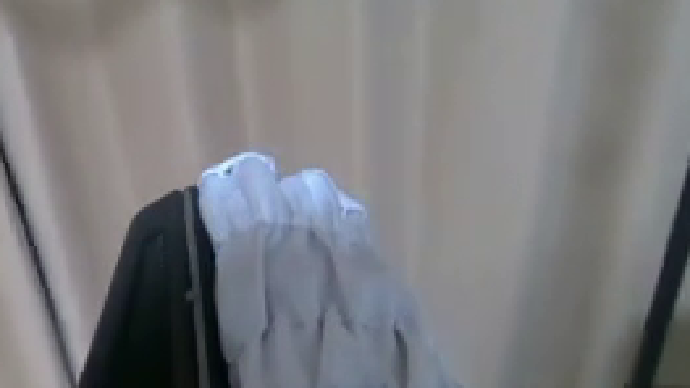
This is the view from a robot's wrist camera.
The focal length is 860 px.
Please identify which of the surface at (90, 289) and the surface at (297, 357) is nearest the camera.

surface at (297, 357)

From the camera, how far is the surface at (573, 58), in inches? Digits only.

41.0

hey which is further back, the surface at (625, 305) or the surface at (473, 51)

surface at (625, 305)

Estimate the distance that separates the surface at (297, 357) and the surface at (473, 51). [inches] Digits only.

38.2

